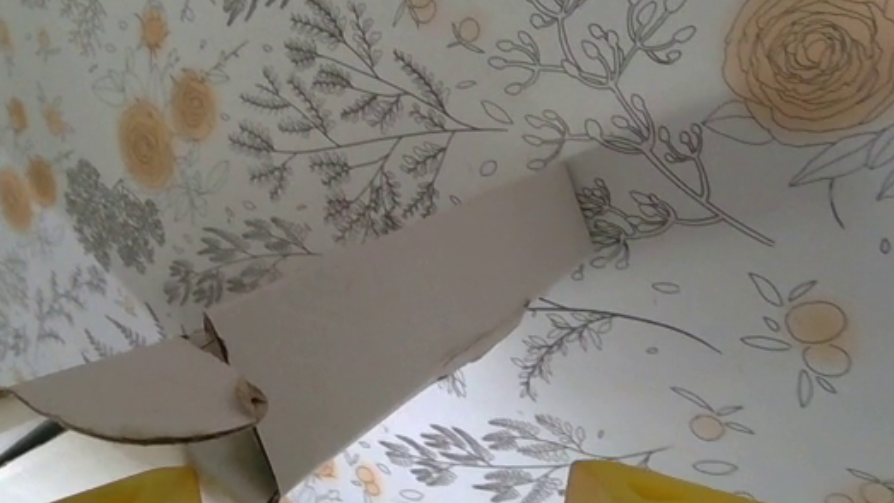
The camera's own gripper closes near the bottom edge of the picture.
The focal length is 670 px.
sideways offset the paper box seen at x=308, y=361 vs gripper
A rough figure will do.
Maybe 0.01 meters to the left.
